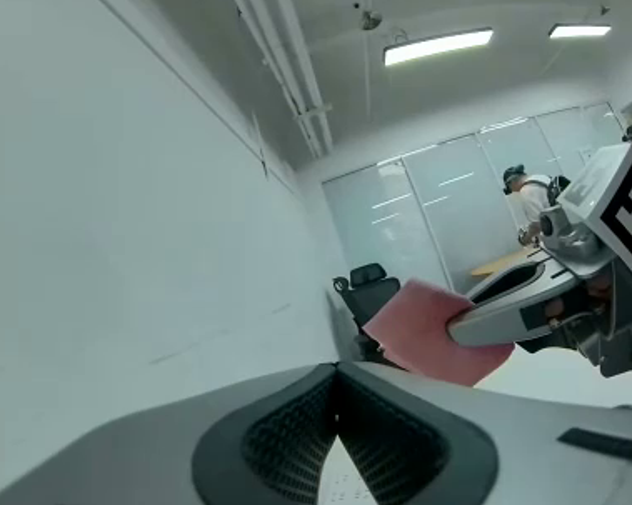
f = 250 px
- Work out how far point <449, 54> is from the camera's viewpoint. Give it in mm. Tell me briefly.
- From the viewpoint of this photo, point <449, 54> is 2518 mm away.
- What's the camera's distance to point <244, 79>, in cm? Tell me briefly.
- From where the picture was taken, point <244, 79> is about 212.2 cm away.
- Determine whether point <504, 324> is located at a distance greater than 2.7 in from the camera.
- yes
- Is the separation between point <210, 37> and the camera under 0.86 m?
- no
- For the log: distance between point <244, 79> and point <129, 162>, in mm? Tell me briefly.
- The straight-line distance between point <244, 79> and point <129, 162> is 2113 mm.
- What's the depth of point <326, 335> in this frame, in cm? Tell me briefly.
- From the lens, point <326, 335> is about 209.2 cm away.
